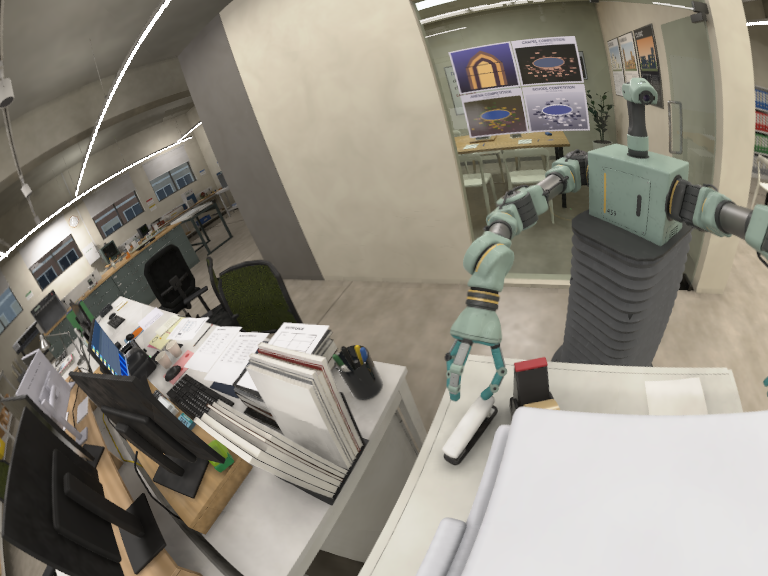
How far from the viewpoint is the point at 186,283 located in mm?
2620

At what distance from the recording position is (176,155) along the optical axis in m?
7.16

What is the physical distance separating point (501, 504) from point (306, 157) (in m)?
2.50

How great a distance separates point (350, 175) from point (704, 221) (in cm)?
215.2

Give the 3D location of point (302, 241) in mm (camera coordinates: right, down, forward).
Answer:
(-782, -446, 2874)

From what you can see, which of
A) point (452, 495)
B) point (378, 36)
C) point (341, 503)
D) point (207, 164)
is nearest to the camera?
point (452, 495)

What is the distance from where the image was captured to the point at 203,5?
7.195 ft

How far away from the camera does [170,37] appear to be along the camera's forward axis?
252.1cm

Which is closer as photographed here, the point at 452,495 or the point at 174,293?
the point at 452,495

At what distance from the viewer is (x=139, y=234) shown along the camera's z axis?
20.809 ft

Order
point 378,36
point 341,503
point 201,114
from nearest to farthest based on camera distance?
point 341,503
point 378,36
point 201,114

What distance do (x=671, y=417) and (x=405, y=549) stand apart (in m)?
0.45

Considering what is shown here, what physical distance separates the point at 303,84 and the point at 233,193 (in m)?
1.52

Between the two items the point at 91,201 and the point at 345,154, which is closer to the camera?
the point at 345,154

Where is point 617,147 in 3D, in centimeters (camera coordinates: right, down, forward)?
(70.3, -42.3, 67.5)

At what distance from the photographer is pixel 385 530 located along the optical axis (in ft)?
1.39

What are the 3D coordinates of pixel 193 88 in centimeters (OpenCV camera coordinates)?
(-188.6, -197.5, 220.0)

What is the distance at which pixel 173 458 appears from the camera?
699 millimetres

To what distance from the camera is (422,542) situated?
0.39 meters

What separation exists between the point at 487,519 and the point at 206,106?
3.38 m

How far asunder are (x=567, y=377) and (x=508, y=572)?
0.55m

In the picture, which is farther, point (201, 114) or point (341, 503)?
point (201, 114)

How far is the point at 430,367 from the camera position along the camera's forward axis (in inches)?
71.02
